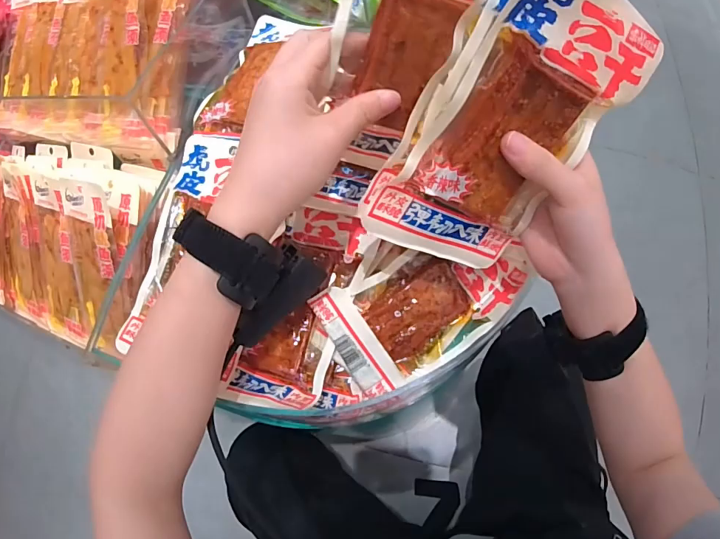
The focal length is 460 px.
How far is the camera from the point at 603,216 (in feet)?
0.770

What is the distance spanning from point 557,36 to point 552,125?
0.050 meters

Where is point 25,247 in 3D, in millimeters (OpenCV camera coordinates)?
(-339, -17, 369)

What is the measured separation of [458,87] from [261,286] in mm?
145

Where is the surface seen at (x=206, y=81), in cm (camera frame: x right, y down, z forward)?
(-14.4, -17.5, 38.3)

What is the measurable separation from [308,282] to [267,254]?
0.058 meters

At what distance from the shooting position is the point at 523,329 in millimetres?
315

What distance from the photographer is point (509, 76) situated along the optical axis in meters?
0.199

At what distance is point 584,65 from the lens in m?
0.191

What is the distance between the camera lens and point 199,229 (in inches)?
8.93

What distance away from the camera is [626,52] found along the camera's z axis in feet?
0.602

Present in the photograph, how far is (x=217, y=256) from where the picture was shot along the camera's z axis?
8.71 inches

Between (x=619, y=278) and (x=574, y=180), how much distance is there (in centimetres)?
7.5

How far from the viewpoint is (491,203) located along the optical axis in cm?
25.1

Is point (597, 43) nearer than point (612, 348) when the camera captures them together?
Yes

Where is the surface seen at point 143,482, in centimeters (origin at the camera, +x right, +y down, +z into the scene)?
(-12.7, 12.9, 22.7)

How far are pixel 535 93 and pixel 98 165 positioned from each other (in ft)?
1.208

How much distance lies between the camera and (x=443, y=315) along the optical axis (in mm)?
331

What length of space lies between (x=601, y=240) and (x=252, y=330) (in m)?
0.217

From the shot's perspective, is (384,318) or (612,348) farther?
(384,318)

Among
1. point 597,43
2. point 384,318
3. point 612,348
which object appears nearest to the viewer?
point 597,43

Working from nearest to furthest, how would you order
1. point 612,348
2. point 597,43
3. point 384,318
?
point 597,43 → point 612,348 → point 384,318
